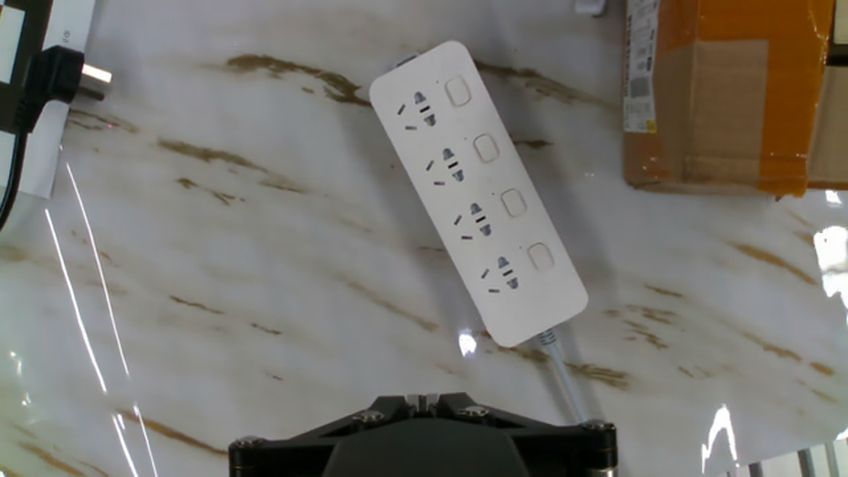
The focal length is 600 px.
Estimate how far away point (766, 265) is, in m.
0.452
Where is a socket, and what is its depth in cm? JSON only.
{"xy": [433, 106], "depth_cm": 40.4}
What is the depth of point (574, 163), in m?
0.441
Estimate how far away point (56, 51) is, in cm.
39.2
